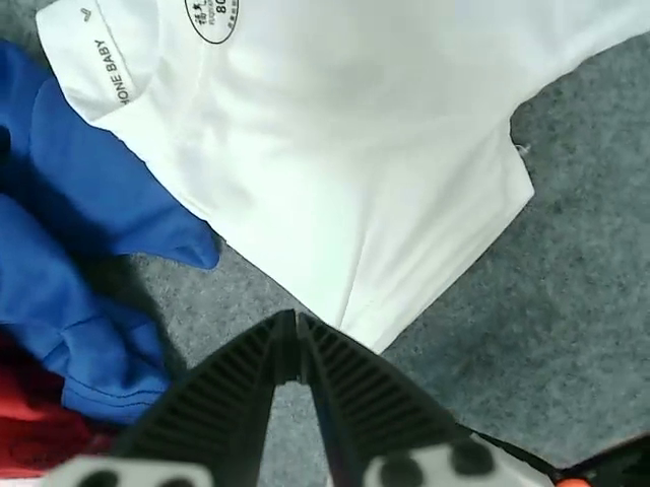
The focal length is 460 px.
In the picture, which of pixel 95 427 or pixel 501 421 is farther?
pixel 501 421

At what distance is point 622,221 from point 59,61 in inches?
9.94

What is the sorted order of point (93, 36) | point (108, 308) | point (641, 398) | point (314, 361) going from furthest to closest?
point (641, 398) → point (108, 308) → point (93, 36) → point (314, 361)

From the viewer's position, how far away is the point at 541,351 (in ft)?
0.751

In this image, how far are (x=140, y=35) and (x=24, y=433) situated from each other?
17.1 cm

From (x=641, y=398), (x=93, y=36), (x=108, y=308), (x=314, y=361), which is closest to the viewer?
(x=314, y=361)

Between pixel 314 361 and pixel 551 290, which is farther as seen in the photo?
pixel 551 290

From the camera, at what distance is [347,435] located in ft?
0.284

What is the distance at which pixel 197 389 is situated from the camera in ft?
0.320

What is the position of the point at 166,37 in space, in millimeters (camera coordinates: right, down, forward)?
(-61, -81, 180)

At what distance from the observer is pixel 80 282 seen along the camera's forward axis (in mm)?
194

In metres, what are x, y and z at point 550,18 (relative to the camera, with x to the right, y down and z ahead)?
(0.091, -0.090, 0.183)

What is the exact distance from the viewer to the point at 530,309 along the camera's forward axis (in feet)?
0.738

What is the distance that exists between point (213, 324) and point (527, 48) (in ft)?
0.623

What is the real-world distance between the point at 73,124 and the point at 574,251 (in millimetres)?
234

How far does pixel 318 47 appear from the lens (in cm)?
19.1

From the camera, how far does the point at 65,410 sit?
0.207m

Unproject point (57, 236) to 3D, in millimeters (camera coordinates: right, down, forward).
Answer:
(-119, -3, 207)

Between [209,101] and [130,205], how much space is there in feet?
0.202

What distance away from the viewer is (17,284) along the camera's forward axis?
186mm

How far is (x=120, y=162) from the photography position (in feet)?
0.674

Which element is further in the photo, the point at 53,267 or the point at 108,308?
the point at 108,308
